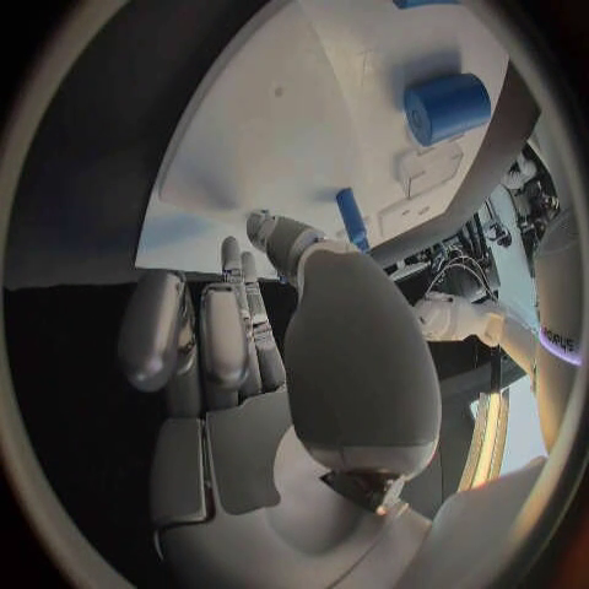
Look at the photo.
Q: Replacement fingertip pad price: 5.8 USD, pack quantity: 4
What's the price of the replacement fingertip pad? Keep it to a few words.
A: 5.8 USD
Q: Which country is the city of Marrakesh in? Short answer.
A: Morocco
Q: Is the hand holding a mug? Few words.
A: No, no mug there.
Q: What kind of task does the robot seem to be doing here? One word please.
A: Manipulation
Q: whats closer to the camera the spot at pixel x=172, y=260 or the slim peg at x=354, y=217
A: the slim peg at x=354, y=217
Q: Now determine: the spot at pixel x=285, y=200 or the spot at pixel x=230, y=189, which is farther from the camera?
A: the spot at pixel x=285, y=200
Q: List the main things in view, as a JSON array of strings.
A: ["robot hand", "white tabletop", "thick blue cylinder", "thin blue cylinder", "robot arm", "cables"]
